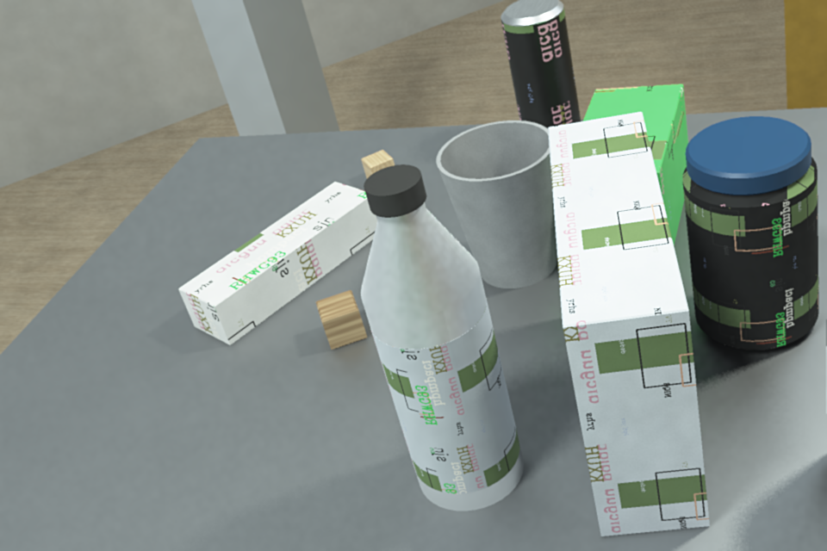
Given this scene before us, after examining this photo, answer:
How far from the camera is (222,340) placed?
0.823 m

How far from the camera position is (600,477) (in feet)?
1.841

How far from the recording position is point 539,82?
0.896 meters

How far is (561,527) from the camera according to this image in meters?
0.600

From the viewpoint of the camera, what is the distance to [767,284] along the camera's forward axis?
64.5 cm

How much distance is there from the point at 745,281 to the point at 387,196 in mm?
251

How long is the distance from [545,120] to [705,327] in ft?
0.950

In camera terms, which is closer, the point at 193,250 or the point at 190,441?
the point at 190,441

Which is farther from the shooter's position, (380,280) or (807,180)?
(807,180)

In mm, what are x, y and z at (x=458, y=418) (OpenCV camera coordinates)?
(25, 79, 585)

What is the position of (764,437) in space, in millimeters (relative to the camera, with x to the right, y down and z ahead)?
(206, 95, 621)

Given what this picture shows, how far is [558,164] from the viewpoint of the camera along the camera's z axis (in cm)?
62.9

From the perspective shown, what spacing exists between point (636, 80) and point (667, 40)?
9.98 inches

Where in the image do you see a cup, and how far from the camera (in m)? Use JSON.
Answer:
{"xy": [504, 204], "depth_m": 0.743}

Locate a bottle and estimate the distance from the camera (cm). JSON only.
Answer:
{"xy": [438, 349], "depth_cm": 55.7}

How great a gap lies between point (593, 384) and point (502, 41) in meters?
2.987

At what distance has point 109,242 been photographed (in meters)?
1.000

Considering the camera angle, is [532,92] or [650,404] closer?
[650,404]

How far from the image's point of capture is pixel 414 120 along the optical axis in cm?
306.8
